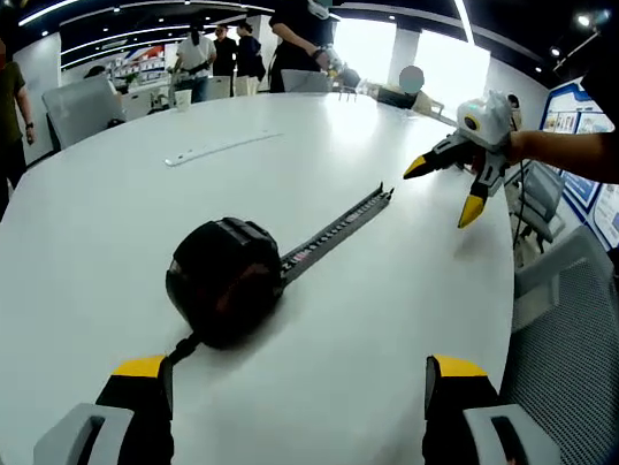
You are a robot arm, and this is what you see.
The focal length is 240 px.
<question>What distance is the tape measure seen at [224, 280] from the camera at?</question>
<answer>5.3 in.</answer>
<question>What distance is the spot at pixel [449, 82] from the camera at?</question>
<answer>156.0 in.</answer>
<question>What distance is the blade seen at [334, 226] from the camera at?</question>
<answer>11.8 in.</answer>
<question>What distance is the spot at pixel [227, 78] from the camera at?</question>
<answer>107.5 in.</answer>
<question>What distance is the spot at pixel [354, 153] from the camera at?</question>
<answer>21.7 in.</answer>
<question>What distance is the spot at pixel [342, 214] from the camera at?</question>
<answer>13.3 in.</answer>
